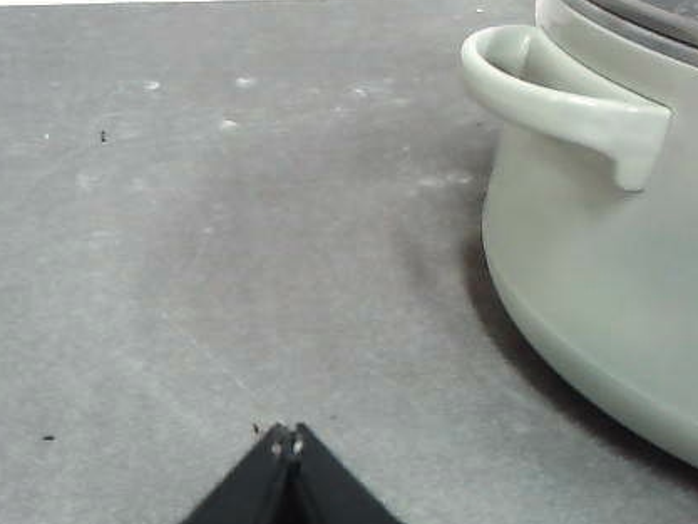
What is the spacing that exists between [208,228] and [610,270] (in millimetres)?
204

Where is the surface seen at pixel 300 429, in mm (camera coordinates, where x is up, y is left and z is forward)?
(-59, 17, 262)

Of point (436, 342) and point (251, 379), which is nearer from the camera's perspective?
point (251, 379)

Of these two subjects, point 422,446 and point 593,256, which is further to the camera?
point 422,446

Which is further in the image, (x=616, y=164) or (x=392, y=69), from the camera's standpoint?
(x=392, y=69)

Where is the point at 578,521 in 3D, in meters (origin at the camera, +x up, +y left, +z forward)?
(-0.082, -0.072, 0.245)

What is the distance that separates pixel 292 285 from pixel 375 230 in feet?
0.208

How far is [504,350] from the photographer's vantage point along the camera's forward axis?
1.022ft

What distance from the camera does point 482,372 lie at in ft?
0.984

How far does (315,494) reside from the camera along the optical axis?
100 millimetres

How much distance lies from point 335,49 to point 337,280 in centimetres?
30.9

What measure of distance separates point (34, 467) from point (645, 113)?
21.4 cm

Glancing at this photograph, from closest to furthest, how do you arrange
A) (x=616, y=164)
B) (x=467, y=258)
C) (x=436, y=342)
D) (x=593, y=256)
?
(x=616, y=164) < (x=593, y=256) < (x=436, y=342) < (x=467, y=258)

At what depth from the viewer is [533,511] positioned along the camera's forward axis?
24.6 centimetres

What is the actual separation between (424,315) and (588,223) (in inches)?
4.09

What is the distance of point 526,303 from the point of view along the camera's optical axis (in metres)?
0.276

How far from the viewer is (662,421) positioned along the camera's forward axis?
24.0 cm

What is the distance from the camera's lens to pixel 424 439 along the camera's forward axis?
26.9cm

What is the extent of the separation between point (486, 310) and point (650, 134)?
13.7 cm

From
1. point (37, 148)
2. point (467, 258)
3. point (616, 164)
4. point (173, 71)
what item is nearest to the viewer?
point (616, 164)

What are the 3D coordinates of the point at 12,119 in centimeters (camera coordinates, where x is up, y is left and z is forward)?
(9.0, 21.1, 46.9)

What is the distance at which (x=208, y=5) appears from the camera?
2.232 ft

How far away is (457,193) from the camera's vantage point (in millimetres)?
419
